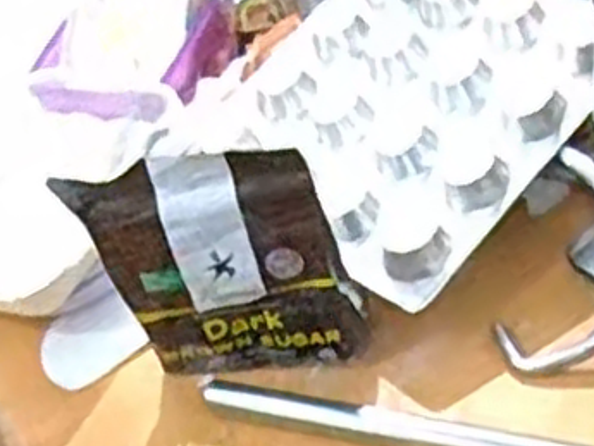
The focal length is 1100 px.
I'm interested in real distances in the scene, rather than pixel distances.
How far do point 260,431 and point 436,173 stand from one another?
0.239 meters

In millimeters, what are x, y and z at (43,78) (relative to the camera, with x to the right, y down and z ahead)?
(-234, -134, 1049)

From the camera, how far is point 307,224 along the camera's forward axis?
730mm

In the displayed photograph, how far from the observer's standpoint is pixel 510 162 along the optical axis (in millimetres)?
823

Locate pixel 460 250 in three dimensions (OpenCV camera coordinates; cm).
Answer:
(12.0, 2.0, 80.4)

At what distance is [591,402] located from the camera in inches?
30.15

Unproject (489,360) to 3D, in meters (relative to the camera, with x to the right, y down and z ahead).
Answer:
(0.143, 0.102, 0.809)

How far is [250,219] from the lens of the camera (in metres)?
0.729

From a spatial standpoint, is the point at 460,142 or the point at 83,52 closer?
the point at 460,142

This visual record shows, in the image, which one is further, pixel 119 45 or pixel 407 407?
pixel 119 45

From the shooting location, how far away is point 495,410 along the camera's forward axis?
2.571 ft

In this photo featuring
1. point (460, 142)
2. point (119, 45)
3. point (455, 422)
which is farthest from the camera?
point (119, 45)

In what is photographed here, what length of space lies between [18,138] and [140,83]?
1220mm

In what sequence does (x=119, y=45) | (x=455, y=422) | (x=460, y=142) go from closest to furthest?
(x=455, y=422) < (x=460, y=142) < (x=119, y=45)

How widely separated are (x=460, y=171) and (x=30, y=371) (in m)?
0.373

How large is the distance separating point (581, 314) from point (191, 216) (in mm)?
307

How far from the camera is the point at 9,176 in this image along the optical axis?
214.7 cm

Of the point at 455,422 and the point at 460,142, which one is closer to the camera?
the point at 455,422

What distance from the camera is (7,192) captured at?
214.8 centimetres

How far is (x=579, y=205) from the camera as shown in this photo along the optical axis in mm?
875

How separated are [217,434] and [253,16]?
44.6 centimetres

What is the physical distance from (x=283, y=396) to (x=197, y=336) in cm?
7.7

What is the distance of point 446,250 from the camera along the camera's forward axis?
2.615 ft
